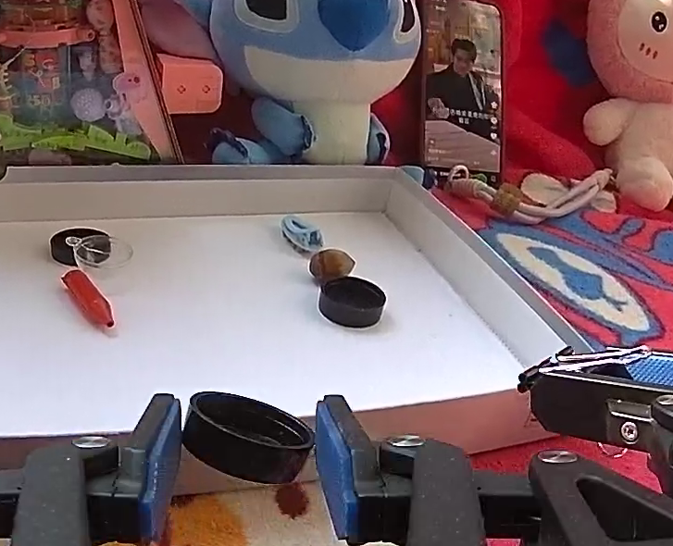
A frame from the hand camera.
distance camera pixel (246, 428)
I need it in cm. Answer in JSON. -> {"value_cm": 16.3}
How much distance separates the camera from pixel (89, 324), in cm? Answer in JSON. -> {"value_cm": 30.1}
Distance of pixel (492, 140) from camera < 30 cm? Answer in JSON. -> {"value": false}
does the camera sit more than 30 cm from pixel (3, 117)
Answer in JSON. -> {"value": true}
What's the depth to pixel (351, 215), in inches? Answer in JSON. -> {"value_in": 17.9}
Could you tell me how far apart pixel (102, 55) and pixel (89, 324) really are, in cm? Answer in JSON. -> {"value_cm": 16.8}
